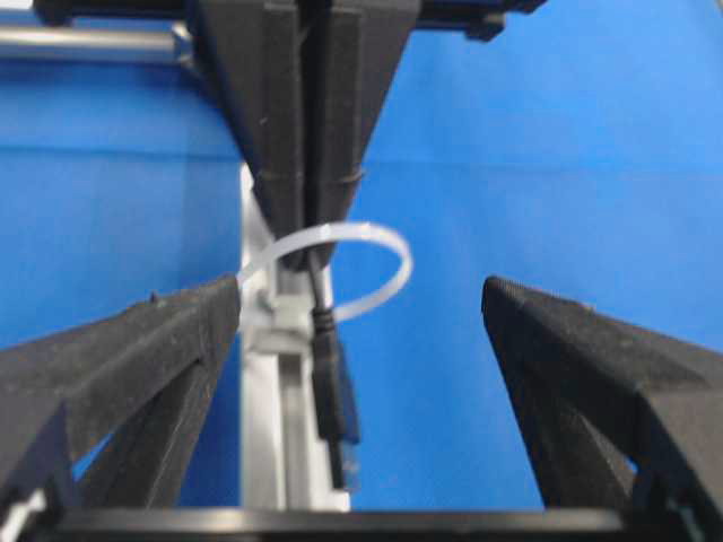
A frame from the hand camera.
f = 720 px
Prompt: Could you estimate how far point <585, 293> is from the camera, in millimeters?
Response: 287

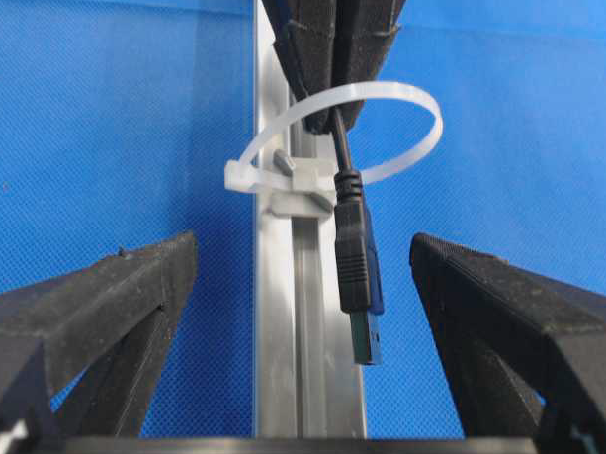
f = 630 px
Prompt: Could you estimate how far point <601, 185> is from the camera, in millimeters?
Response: 248

